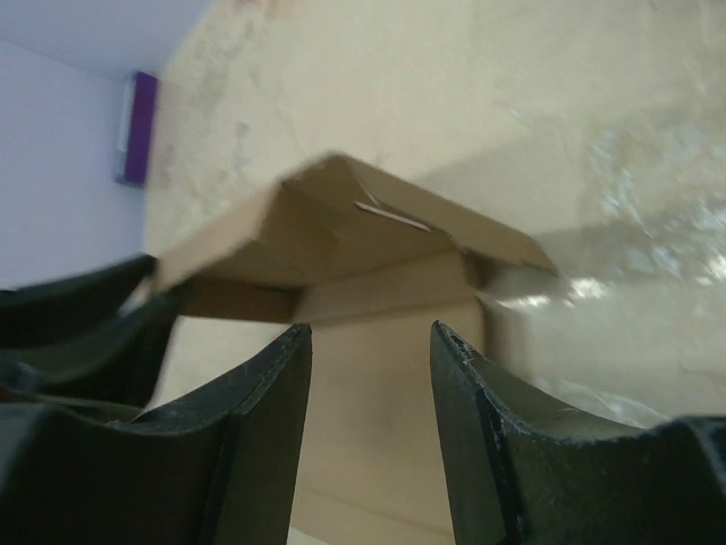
In this picture, how far from the camera is the point at 14,209? I need it in centimeters. Just the number. 66.9
How far does the camera sit from the point at 556,392? I need it in centimeters. Just the number. 22.1
How far away from the viewer does the point at 102,177 sit? I need it in centimeters. Just the number. 75.8
What's the camera depth reading for the point at 663,36? I need it in centimeters. Just the number. 20.0
Compute the depth of the point at 484,309 in camera coordinates. I need it in centimeters. Just the number. 25.6
does the point at 660,224 sit closer to the lens than the point at 644,505 does
Return a boolean. False
